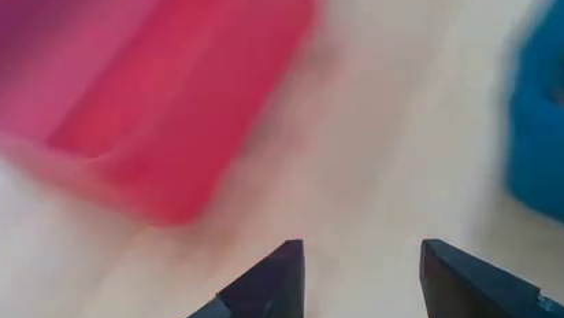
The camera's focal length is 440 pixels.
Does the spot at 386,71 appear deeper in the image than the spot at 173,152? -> Yes.
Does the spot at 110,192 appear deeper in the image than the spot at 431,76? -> No.
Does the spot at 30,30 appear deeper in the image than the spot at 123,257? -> Yes.
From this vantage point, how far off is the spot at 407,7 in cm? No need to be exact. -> Approx. 26 cm.
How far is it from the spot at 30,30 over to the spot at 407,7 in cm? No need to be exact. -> Approx. 20 cm.
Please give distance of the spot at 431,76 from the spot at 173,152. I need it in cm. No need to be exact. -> Approx. 13 cm.
